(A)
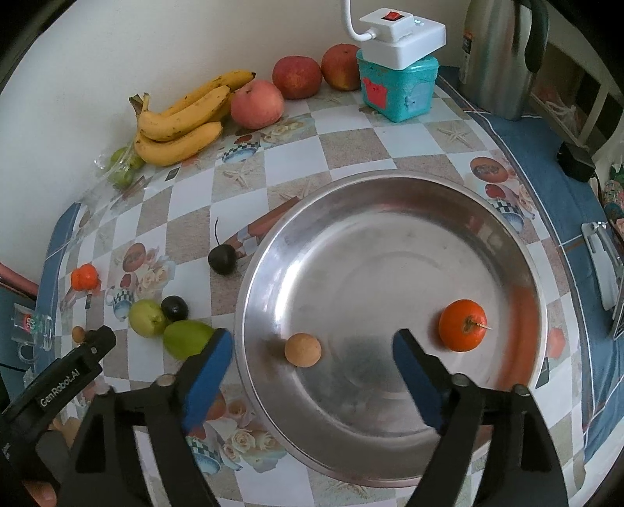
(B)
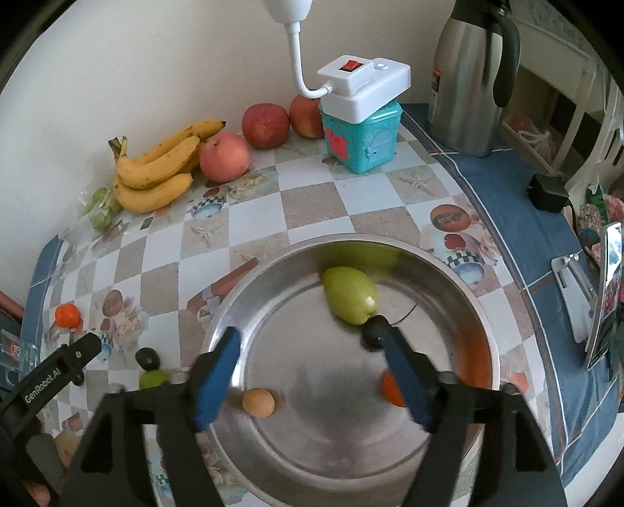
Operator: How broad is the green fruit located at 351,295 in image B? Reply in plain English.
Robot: The green fruit located at 351,295 in image B is approximately 4.1 centimetres in width.
